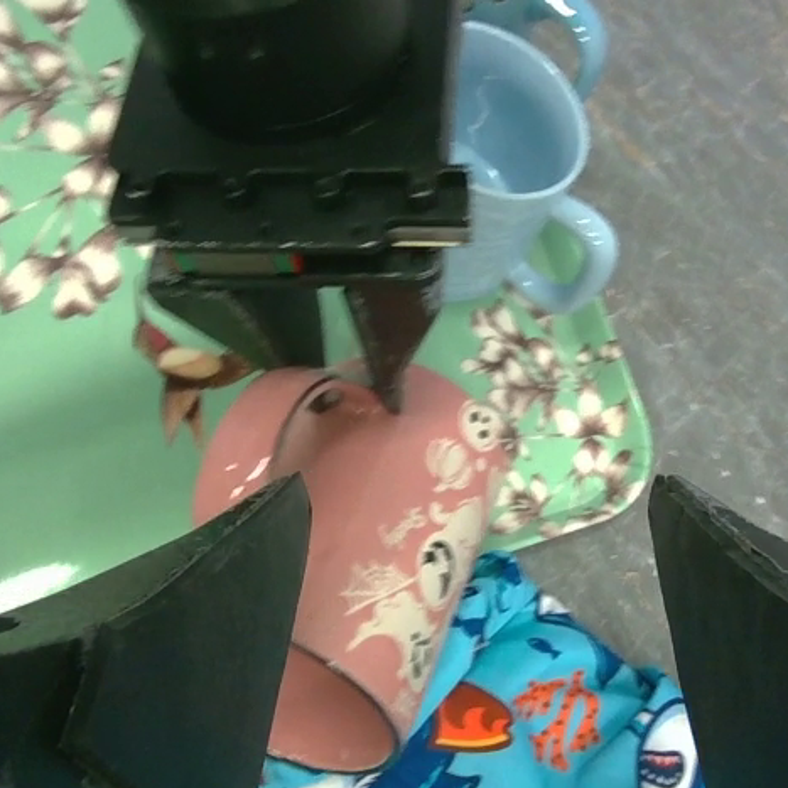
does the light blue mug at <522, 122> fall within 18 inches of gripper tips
Yes.
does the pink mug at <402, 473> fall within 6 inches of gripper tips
Yes.
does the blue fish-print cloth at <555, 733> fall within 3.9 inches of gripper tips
No.
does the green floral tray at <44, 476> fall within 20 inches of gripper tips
Yes.
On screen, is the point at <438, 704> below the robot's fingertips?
Yes.
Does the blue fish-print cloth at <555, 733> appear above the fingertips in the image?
No.
